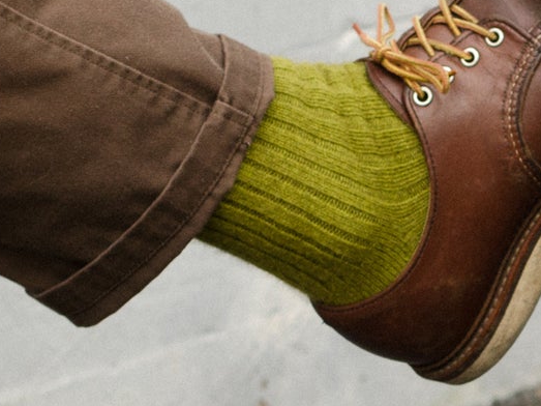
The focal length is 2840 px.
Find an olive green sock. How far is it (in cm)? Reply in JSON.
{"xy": [326, 189], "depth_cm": 139.1}
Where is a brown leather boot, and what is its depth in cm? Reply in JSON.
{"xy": [524, 102], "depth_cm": 144.5}
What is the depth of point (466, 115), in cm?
143.9
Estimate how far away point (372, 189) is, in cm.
141.2
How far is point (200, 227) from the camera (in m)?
1.361
